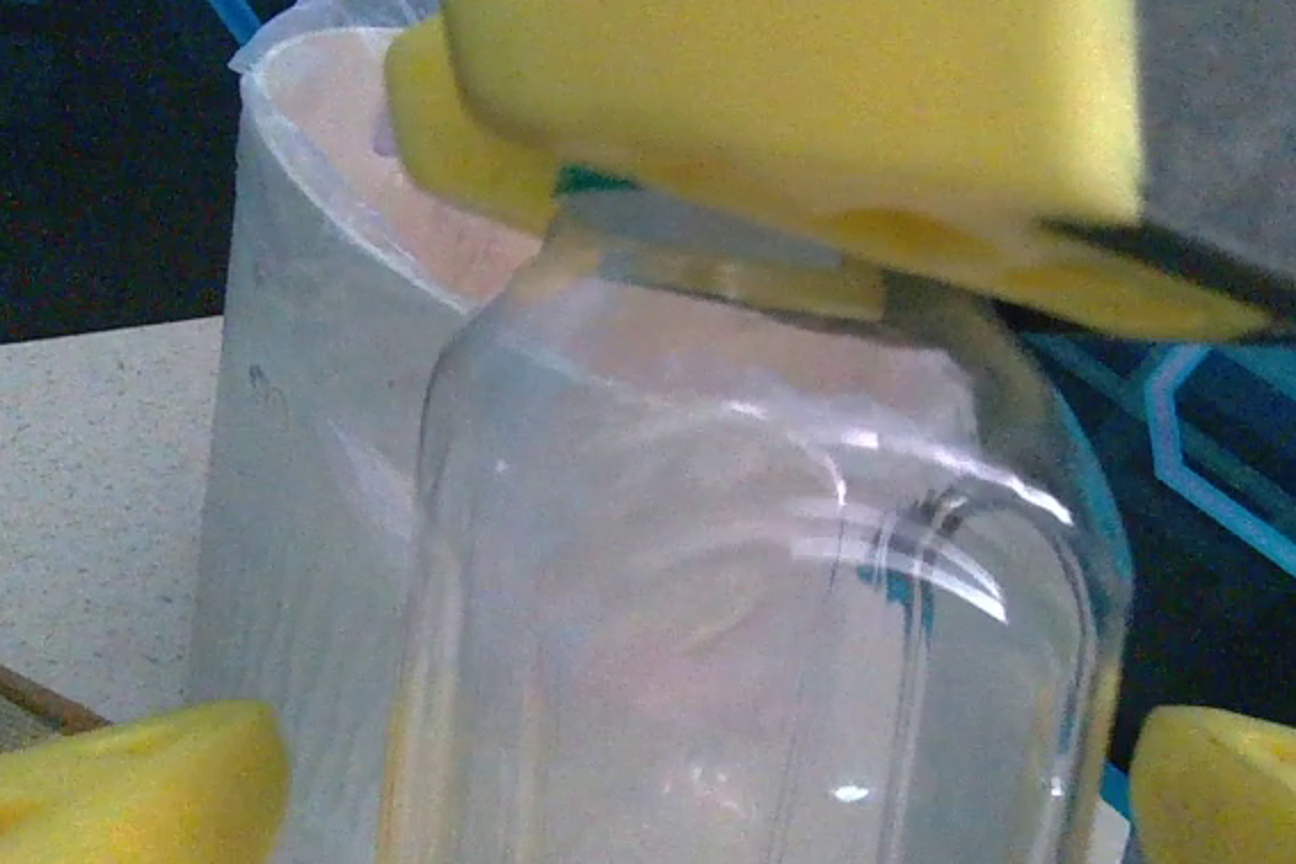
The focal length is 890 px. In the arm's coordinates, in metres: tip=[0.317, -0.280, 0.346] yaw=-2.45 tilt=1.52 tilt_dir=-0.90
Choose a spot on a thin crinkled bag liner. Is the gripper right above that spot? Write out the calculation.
Thin crinkled bag liner: pixel (330, 26)
Where the gripper would land: (706, 750)
Error right in the image ≈ -0.139 m
Error up in the image ≈ 0.272 m
Image right, in the arm's axes = (cos(yaw), sin(yaw)) = (cos(-2.45), sin(-2.45)) = (-0.770, -0.638)
Image up, in the arm's axes = (-sin(yaw), cos(yaw)) = (0.638, -0.770)
Move = error right · image right + error up · image up = -0.139 · (-0.770, -0.638) + 0.272 · (0.638, -0.770) = (0.281, -0.121) m
Target = tip + move = (0.317, -0.280) + (0.281, -0.121) = (0.598, -0.401) m
Distance to move = √(0.281² + (-0.121)²) = 0.306 m
Lined up (within 0.02 m)? 0.306 ≥ 0.02, so no
